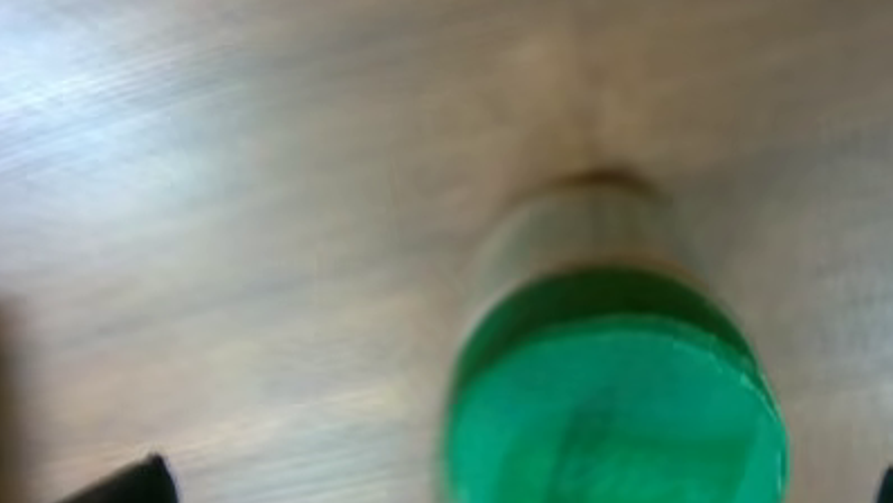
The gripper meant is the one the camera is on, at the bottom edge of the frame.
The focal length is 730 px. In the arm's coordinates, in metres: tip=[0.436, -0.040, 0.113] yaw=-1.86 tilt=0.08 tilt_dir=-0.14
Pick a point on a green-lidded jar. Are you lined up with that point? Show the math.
Green-lidded jar: at (615, 454)
Going straight down, the gripper lands at: (524, 381)
Error right in the picture ≈ 0.015 m
Error up in the picture ≈ -0.013 m
Picture right, in the arm's axes = (cos(yaw), sin(yaw)) = (cos(-1.86), sin(-1.86)) = (-0.285, -0.958)
Picture up, in the arm's axes = (-sin(yaw), cos(yaw)) = (0.958, -0.285)
Move = error right × picture right + error up × picture up = 0.015 × (-0.285, -0.958) + (-0.013) × (0.958, -0.285) = (-0.017, -0.011) m
Target = tip + move = (0.436, -0.040) + (-0.017, -0.011) = (0.419, -0.051) m
Distance to move = √((-0.017)² + (-0.011)²) = 0.02025 m
Lined up (within 0.02 m)? 0.02025 ≥ 0.02, so no
